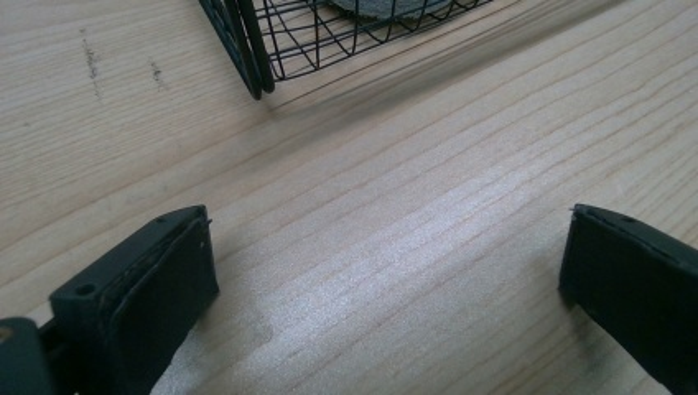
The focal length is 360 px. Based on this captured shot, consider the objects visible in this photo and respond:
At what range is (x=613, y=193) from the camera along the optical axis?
0.11 m

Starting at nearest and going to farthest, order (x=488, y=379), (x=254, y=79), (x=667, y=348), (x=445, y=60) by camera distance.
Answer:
1. (x=667, y=348)
2. (x=488, y=379)
3. (x=254, y=79)
4. (x=445, y=60)

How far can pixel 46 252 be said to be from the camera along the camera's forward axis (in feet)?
0.33

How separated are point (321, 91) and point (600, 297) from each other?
4.02 inches

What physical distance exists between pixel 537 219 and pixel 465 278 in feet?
0.10

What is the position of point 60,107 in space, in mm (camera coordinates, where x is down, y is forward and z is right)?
(-32, 125, -102)

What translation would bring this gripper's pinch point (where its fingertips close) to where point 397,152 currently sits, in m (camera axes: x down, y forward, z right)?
(-0.022, 0.004, 0.006)

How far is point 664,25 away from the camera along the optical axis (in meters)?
0.14

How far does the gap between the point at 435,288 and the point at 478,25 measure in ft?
0.36

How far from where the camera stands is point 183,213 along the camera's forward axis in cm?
7.7

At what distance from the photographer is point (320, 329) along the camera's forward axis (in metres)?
0.09

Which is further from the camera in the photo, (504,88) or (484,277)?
(504,88)

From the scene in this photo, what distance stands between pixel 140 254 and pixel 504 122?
0.11m

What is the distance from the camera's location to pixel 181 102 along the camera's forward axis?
0.13 meters

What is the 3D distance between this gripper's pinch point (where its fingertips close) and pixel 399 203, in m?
0.009

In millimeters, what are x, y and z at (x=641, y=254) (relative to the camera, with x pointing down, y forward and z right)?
(10, 65, 53)

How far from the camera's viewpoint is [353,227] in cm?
10.6

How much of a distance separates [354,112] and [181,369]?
3.62 inches

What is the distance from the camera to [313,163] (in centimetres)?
11.5

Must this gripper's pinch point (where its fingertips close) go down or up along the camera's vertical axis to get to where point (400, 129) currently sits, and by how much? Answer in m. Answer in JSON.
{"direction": "up", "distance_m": 0.031}

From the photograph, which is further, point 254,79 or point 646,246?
point 254,79

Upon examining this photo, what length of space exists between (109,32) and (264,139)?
85 mm

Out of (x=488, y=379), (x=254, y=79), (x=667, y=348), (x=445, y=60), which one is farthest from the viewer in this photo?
(x=445, y=60)

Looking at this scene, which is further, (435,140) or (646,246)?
(435,140)

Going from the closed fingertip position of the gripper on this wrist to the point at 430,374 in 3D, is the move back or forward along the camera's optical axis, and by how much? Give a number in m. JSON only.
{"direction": "back", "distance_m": 0.025}

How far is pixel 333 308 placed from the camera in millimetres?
95

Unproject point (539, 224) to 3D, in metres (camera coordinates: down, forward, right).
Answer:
(0.008, 0.105, 0.056)
